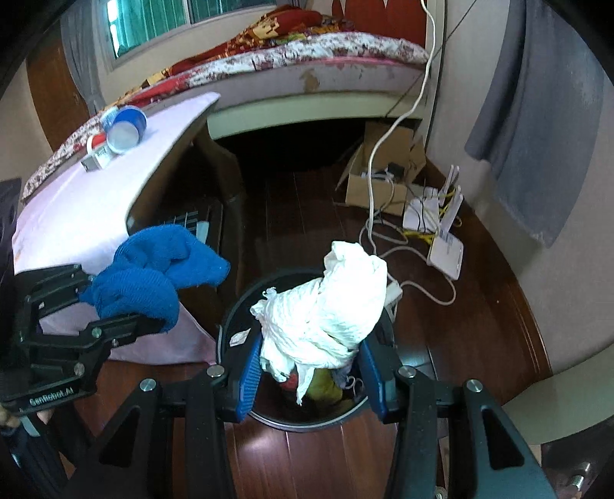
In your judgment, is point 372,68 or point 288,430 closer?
point 288,430

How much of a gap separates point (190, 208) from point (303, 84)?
0.55m

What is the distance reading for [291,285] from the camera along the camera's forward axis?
0.38 metres

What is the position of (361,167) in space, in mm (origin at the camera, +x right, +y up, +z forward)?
(202, 377, 850)

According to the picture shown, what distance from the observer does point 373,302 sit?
96mm

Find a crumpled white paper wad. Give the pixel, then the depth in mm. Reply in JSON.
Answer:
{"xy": [325, 306], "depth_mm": 92}

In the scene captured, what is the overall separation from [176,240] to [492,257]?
0.79 m

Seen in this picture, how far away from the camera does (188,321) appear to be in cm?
32.1

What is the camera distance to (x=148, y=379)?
6.4 cm

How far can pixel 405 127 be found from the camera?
744mm

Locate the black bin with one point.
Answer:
(307,417)

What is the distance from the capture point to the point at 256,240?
732mm

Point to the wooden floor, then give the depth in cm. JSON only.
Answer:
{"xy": [307, 460], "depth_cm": 37.9}

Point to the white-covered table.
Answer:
(95, 199)

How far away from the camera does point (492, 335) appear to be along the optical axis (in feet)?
1.60

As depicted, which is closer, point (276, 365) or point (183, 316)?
point (276, 365)

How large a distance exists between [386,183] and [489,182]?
34.6cm

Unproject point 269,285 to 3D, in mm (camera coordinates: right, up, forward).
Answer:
(-62, -32, 362)

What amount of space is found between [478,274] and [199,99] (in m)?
0.93

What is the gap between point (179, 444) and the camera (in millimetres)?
391
